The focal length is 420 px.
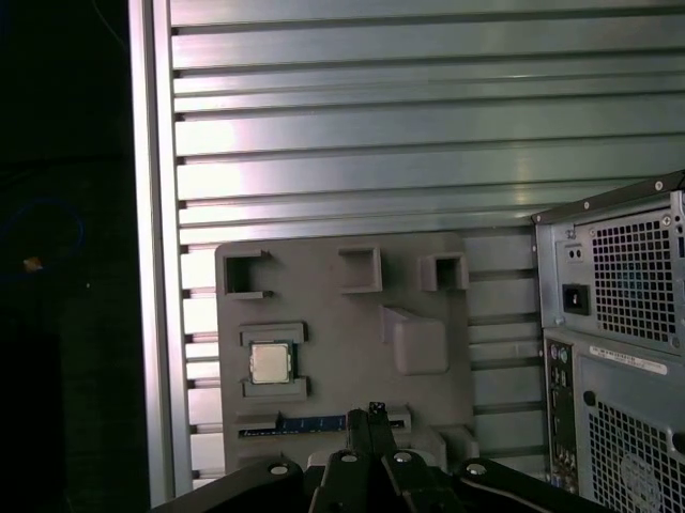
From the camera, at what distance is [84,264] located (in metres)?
1.22

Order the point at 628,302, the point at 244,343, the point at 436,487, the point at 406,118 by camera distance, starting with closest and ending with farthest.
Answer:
the point at 436,487 < the point at 628,302 < the point at 244,343 < the point at 406,118

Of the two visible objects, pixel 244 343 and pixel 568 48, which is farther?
pixel 568 48

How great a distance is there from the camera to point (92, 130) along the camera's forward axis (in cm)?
122.8

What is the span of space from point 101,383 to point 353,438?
1.32m

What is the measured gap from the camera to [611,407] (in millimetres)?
284

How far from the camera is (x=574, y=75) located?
392 mm

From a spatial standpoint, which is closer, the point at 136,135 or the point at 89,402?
the point at 136,135

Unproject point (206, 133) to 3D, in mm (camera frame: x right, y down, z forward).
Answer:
(-125, -117, 383)

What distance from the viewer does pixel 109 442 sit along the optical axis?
47.22 inches

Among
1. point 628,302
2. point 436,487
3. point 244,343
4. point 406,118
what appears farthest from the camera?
point 406,118

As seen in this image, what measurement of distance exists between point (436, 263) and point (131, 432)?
47.46 inches

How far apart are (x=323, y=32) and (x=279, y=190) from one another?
6.00 inches

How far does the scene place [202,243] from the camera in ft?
1.25

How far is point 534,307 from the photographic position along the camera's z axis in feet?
1.26

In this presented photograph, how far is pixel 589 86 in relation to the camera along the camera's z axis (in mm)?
392

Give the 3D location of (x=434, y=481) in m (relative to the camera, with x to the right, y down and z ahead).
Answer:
(0.021, 0.050, 0.096)

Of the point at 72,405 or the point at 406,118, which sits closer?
the point at 406,118

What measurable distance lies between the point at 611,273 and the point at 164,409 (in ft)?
1.25

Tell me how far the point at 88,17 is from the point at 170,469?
1391 mm

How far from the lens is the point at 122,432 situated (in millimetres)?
1201

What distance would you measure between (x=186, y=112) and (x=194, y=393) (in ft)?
0.84

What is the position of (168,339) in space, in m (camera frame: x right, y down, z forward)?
(-0.156, 0.069, 0.376)
